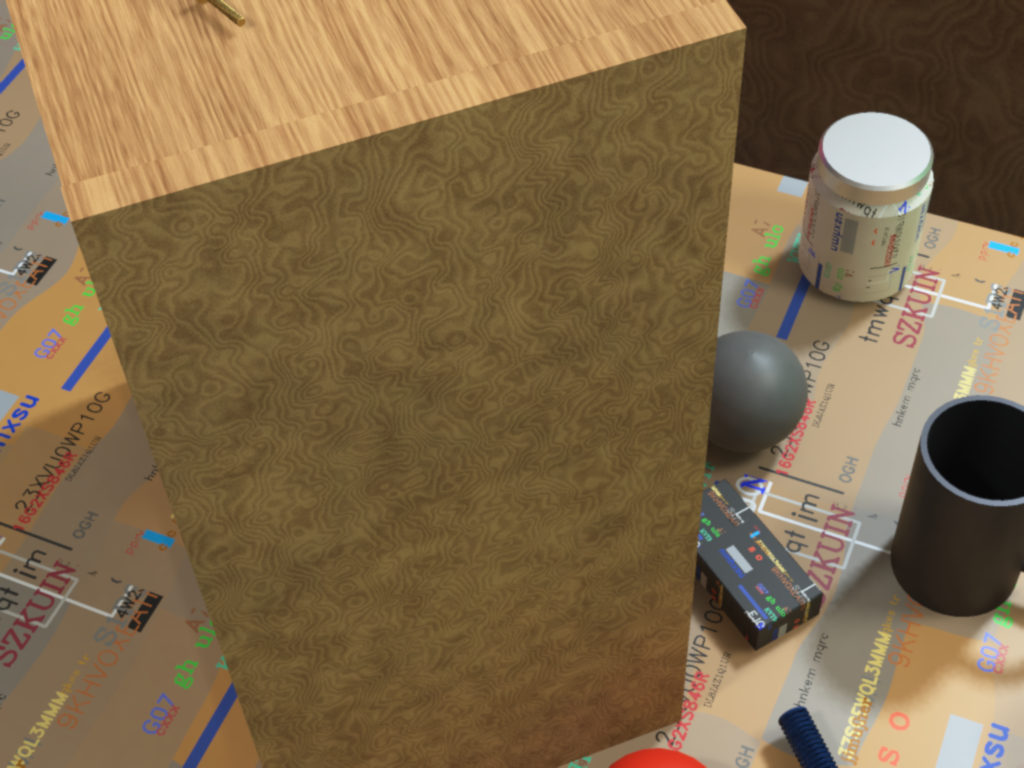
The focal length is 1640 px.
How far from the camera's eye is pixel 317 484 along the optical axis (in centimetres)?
56.2

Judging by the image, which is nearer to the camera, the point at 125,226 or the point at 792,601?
the point at 125,226

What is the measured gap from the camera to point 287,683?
65.1cm

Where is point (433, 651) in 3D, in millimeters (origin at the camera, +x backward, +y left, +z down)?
(-674, 32, 110)

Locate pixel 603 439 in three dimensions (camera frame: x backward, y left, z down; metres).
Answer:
(-0.606, -0.034, 0.020)

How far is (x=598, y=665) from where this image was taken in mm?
738

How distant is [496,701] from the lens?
2.385 ft

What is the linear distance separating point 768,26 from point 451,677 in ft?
2.765

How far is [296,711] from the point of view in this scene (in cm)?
66.9

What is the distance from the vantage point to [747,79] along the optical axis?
1.435 metres

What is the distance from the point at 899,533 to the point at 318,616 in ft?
1.147

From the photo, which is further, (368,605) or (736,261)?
(736,261)

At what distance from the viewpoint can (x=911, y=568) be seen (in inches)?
32.98

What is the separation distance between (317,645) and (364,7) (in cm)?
26.2

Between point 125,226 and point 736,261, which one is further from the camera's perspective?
point 736,261

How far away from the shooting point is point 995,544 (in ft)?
2.598

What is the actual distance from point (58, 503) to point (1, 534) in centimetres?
3.4
